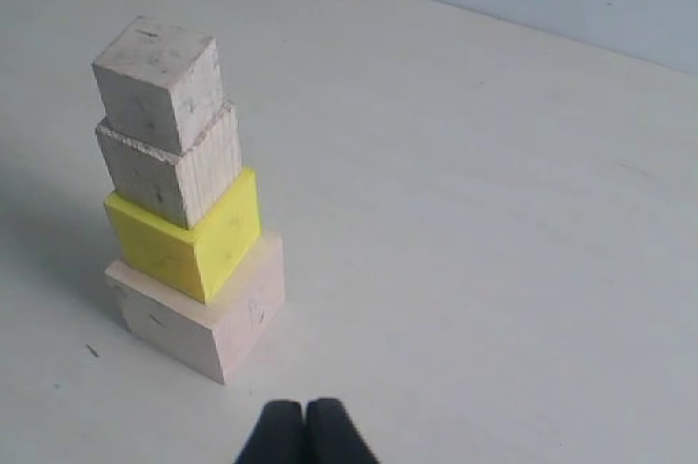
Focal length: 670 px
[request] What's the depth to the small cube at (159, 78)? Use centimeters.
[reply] about 28.7 cm
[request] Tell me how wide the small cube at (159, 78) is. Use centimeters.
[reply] about 6.0 cm
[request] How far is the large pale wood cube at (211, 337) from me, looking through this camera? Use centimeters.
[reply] about 39.8 cm
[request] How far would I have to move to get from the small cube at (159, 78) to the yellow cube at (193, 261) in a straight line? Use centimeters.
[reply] about 10.8 cm
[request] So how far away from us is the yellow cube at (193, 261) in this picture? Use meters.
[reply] about 0.361 m
